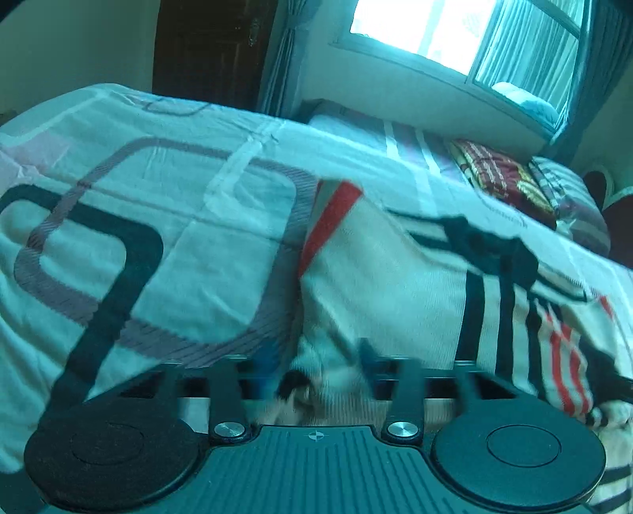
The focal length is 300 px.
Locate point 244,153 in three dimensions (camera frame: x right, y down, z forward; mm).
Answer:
(-83, -137, 311)

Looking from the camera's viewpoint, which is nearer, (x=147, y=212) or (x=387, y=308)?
(x=387, y=308)

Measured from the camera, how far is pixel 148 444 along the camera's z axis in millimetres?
49

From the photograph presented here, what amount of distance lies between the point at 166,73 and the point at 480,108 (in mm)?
2078

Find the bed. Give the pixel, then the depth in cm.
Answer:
(166,237), 21.1 cm

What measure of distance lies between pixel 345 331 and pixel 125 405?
0.127 meters

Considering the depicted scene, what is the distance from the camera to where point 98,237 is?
19.1cm

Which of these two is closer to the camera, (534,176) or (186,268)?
(186,268)

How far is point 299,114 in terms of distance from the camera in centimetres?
155.4

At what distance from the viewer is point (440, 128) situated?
62.71 inches

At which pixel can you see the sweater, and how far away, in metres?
(379, 285), 0.205 metres

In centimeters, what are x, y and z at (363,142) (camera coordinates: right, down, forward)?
(20.9, -58.8, 122.0)

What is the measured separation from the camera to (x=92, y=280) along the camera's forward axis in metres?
0.167

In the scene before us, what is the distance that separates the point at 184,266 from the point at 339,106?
1.645 metres

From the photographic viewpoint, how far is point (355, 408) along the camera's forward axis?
133 mm

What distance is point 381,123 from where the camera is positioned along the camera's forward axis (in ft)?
4.990

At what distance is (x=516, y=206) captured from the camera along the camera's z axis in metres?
1.129

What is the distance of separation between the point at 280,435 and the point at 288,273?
0.165 meters

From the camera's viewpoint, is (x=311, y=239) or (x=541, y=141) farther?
(x=541, y=141)
